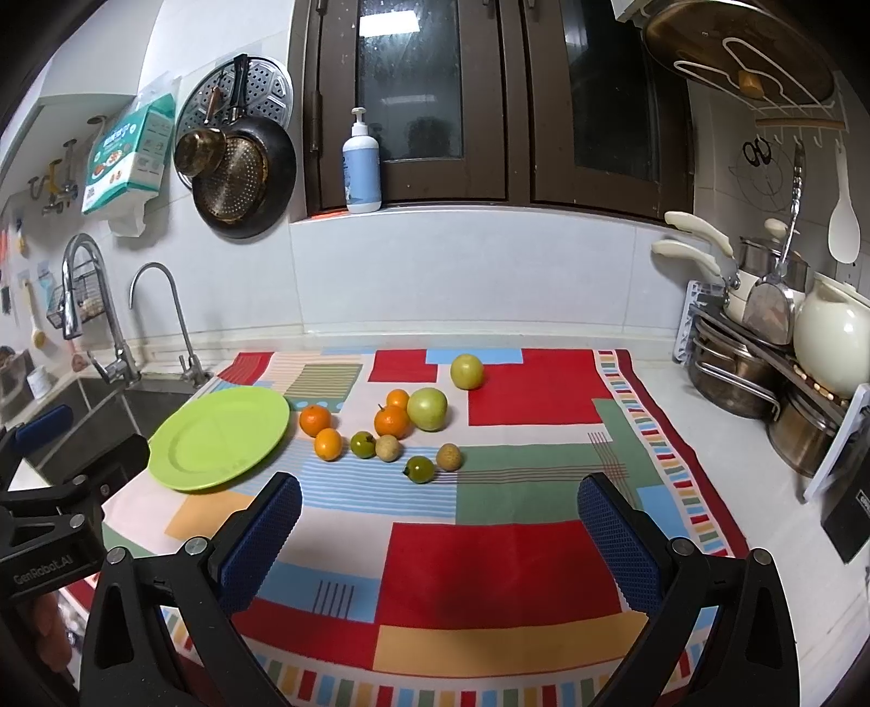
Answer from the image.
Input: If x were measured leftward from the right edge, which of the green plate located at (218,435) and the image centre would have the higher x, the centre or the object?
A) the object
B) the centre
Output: A
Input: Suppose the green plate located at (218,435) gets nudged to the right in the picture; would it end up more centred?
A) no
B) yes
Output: B
